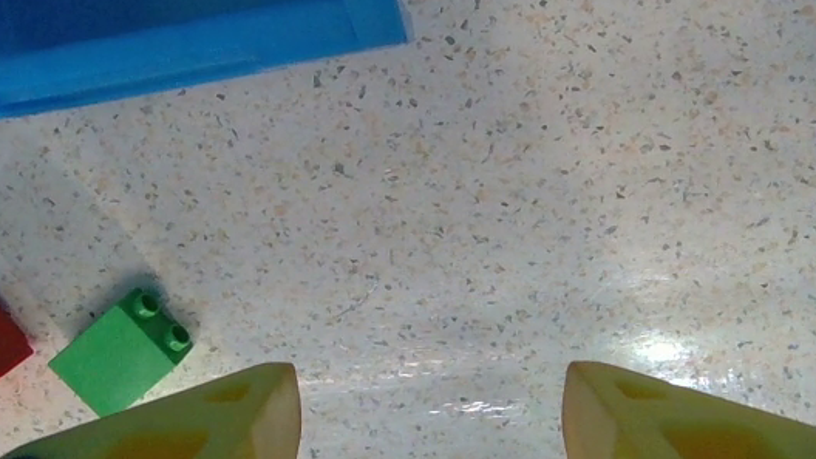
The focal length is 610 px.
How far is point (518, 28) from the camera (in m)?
0.203
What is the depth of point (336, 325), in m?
0.226
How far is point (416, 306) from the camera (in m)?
0.224
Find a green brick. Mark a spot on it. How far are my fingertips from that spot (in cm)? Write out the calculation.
Where the fingertips would meet: pixel (430, 393), depth ≈ 9.3 cm
Green brick: pixel (135, 343), depth ≈ 21.5 cm
Forward = object depth - fingertip depth = 21.5 - 9.3 = 12.2 cm
Right of the fingertips ≈ -10.3 cm
Down from the fingertips ≈ 2.8 cm
Distance = sqrt(forward^2 + right^2 + down^2) = sqrt(12.2^2 + (-10.3)^2 + 2.8^2) = 16.2 cm
